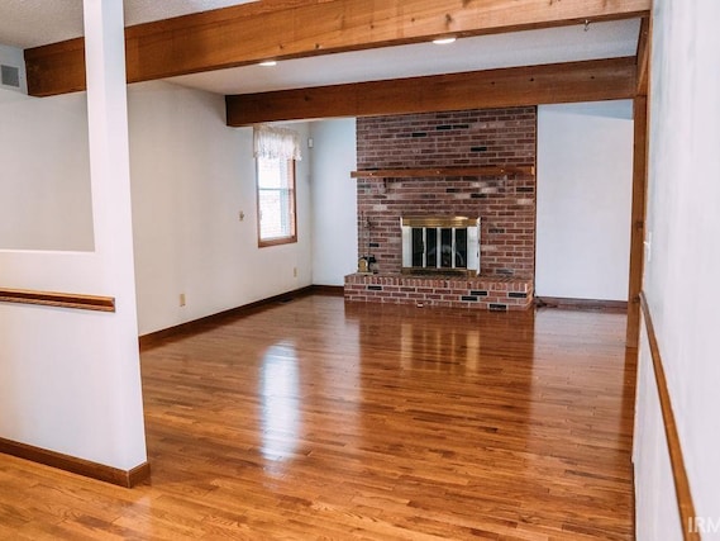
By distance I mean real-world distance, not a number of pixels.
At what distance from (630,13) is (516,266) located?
4.58 meters

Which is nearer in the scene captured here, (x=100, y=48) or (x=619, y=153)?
(x=100, y=48)

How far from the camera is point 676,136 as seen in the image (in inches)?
57.7

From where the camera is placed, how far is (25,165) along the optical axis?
4308 millimetres

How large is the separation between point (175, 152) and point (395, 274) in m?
3.11

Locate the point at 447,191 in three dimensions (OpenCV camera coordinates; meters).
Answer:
(1.05, -0.95, 7.28)

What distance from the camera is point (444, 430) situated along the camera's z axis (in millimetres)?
3356

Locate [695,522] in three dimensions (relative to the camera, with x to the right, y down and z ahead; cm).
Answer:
(48, 36, 88)

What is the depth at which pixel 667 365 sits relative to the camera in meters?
1.43

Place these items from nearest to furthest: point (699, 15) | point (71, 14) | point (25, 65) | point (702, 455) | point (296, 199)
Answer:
1. point (702, 455)
2. point (699, 15)
3. point (71, 14)
4. point (25, 65)
5. point (296, 199)

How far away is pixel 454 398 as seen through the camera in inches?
153

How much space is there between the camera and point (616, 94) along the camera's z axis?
5007mm

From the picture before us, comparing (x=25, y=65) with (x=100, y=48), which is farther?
(x=25, y=65)

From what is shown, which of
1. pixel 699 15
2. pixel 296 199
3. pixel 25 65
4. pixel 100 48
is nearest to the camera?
pixel 699 15

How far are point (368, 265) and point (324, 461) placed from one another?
4.86m

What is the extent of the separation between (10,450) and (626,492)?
118 inches

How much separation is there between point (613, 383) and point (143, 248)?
4.02m

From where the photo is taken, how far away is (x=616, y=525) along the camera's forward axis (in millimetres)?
2393

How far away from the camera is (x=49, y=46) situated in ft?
13.4

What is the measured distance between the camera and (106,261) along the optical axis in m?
2.67

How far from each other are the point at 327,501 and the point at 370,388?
1.50m

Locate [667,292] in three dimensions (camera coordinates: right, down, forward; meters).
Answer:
(0.78, 0.05, 1.53)

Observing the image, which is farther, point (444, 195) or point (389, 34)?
point (444, 195)
